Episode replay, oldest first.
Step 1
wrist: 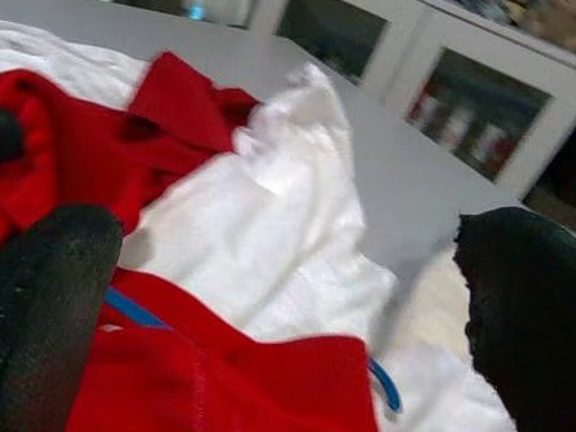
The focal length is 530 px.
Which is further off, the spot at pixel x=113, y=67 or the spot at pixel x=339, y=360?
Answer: the spot at pixel x=113, y=67
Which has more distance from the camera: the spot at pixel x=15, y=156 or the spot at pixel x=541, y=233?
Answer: the spot at pixel x=15, y=156
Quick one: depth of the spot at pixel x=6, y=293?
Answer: 6.6 centimeters
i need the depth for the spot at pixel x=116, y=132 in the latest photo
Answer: 40.1 centimeters
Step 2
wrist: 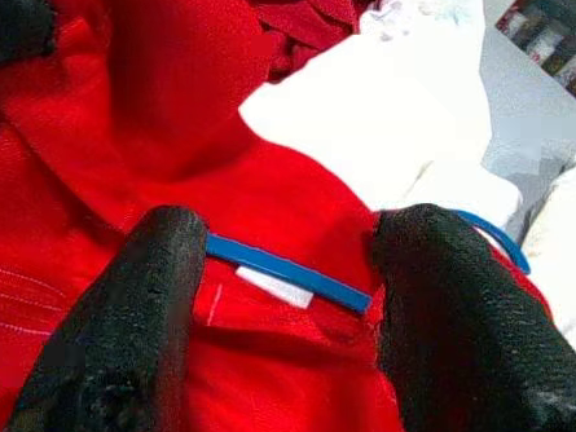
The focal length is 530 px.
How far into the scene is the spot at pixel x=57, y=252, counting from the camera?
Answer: 15.1 centimeters
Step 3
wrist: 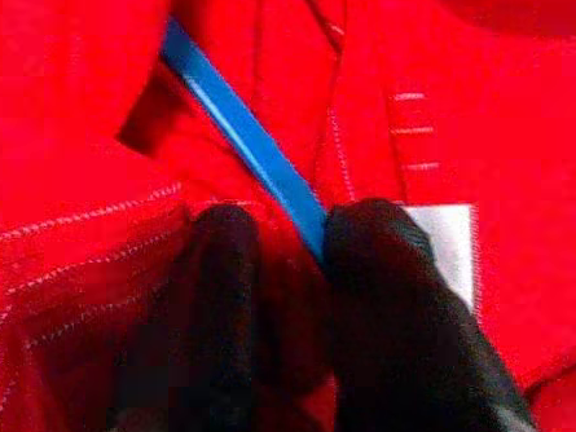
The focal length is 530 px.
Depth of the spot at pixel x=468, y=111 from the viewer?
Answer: 10.2 centimeters
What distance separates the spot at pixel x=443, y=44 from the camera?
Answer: 10.4 centimeters
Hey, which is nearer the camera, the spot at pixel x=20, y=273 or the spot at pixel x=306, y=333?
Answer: the spot at pixel x=20, y=273
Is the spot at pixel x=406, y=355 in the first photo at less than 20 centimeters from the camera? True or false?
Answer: false
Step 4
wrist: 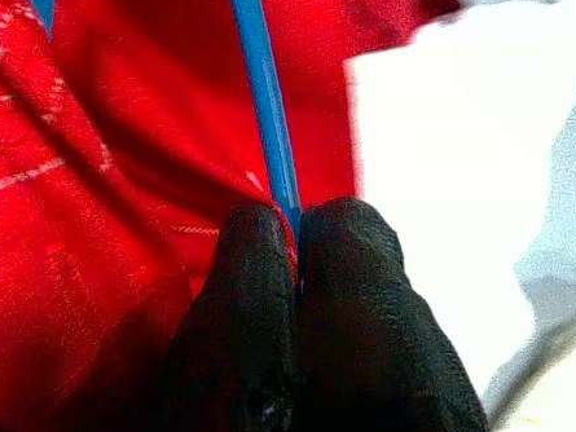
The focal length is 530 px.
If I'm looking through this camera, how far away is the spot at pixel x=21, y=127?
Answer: 7.3 centimeters
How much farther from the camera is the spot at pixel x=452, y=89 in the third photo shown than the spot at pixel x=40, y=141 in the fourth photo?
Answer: 3.0 centimeters
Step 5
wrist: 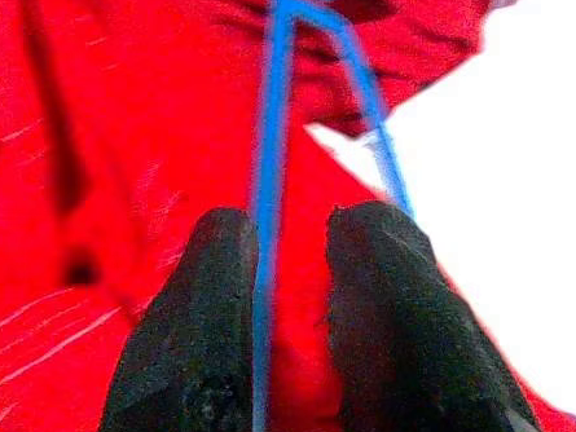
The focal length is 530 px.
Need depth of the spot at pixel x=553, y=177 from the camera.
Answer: 27.2 centimeters
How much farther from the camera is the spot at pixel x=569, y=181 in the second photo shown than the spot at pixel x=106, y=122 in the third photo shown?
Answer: 34.7 centimeters
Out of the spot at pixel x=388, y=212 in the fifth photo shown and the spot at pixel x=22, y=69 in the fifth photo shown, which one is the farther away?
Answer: the spot at pixel x=22, y=69 in the fifth photo shown
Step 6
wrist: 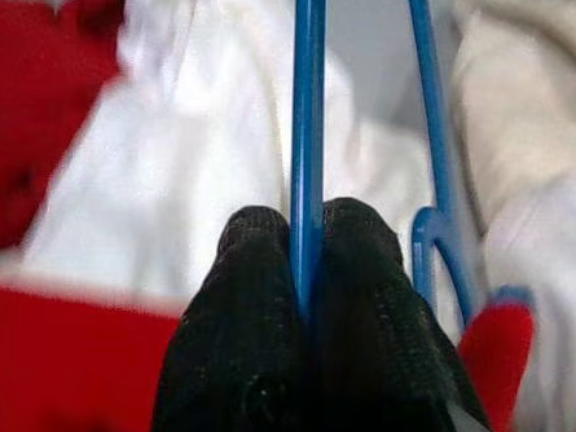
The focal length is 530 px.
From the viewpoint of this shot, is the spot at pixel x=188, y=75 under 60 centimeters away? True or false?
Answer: true
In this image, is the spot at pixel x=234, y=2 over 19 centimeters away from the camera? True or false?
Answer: true
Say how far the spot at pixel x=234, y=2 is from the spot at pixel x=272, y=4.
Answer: 2.6 centimeters
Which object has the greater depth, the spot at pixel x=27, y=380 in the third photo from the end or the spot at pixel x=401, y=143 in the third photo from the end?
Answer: the spot at pixel x=401, y=143 in the third photo from the end
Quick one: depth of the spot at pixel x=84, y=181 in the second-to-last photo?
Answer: 14.8 centimeters
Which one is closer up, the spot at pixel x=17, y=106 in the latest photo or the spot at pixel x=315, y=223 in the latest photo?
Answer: the spot at pixel x=315, y=223 in the latest photo
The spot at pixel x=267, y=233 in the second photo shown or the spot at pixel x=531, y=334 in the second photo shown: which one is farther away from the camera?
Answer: the spot at pixel x=267, y=233 in the second photo shown
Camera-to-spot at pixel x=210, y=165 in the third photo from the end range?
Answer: 10.5 centimeters
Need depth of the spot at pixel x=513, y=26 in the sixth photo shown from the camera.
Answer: 34.6 centimeters
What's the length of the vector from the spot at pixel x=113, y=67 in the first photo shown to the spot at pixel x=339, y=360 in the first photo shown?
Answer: 47.8 centimeters
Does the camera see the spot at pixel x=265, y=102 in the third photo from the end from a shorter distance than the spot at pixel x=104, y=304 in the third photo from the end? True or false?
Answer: false
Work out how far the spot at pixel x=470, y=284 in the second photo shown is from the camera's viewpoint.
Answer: 7.5 centimeters
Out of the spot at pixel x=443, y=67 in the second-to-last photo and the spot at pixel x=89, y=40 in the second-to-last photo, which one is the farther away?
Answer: the spot at pixel x=443, y=67 in the second-to-last photo
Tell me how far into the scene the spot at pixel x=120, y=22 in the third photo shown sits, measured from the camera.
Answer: 8.0 centimeters
